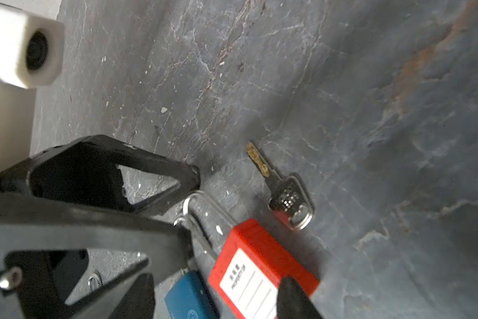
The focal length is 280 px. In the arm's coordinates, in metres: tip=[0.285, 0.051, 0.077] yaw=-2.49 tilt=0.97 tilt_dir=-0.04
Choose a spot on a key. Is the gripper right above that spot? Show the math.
Key: pixel (283, 189)
Spot straight below the gripper: (212, 287)
Gap right in the image: about -0.015 m, after correcting for the viewing angle (in raw pixels, the point is right of the landing spot)
Gap up in the image: about 0.024 m
Image right, in the arm's axes = (cos(yaw), sin(yaw)) = (cos(-2.49), sin(-2.49)) = (-0.795, -0.606)
Image up, in the arm's axes = (-sin(yaw), cos(yaw)) = (0.606, -0.795)
Move = gap right * image right + gap up * image up = -0.015 * (-0.795, -0.606) + 0.024 * (0.606, -0.795) = (0.026, -0.010) m
Target = tip + move = (0.285, 0.051) + (0.026, -0.010) = (0.311, 0.041) m
Length of the move = sqrt(0.026^2 + (-0.010)^2) = 0.028 m
Lined up (within 0.02 m)? 0.028 >= 0.02, so no
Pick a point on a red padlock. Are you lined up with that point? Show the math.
Red padlock: pixel (261, 276)
Spot straight below the gripper: (212, 287)
Gap right in the image: about -0.016 m, after correcting for the viewing angle (in raw pixels, the point is right of the landing spot)
Gap up in the image: about -0.013 m, after correcting for the viewing angle (in raw pixels, the point is above the landing spot)
Image right, in the arm's axes = (cos(yaw), sin(yaw)) = (cos(-2.49), sin(-2.49)) = (-0.795, -0.606)
Image up, in the arm's axes = (-sin(yaw), cos(yaw)) = (0.606, -0.795)
Move = gap right * image right + gap up * image up = -0.016 * (-0.795, -0.606) + (-0.013) * (0.606, -0.795) = (0.005, 0.020) m
Target = tip + move = (0.285, 0.051) + (0.005, 0.020) = (0.290, 0.071) m
Length of the move = sqrt(0.005^2 + 0.020^2) = 0.021 m
Lined up (within 0.02 m)? 0.021 >= 0.02, so no
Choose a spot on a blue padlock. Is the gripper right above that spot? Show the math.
Blue padlock: pixel (190, 306)
Spot straight below the gripper: (212, 287)
Gap right in the image: about -0.082 m
Gap up in the image: about -0.052 m
Image right, in the arm's axes = (cos(yaw), sin(yaw)) = (cos(-2.49), sin(-2.49)) = (-0.795, -0.606)
Image up, in the arm's axes = (-sin(yaw), cos(yaw)) = (0.606, -0.795)
Move = gap right * image right + gap up * image up = -0.082 * (-0.795, -0.606) + (-0.052) * (0.606, -0.795) = (0.034, 0.091) m
Target = tip + move = (0.285, 0.051) + (0.034, 0.091) = (0.319, 0.142) m
Length of the move = sqrt(0.034^2 + 0.091^2) = 0.097 m
Lined up (within 0.02 m)? 0.097 >= 0.02, so no
